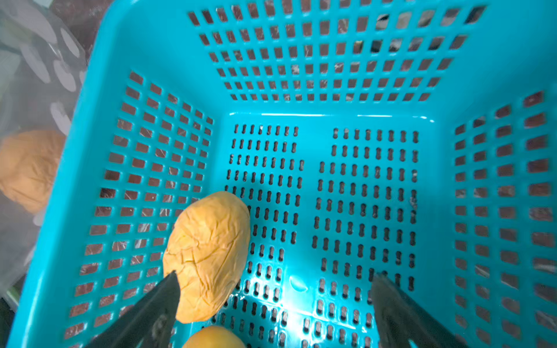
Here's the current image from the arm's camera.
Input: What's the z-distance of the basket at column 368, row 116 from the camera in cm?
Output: Approx. 17.2 centimetres.
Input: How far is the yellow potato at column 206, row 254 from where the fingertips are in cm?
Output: Approx. 5.9 centimetres.
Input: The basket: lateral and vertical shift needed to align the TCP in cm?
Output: 8.2 centimetres right / 5.2 centimetres up.
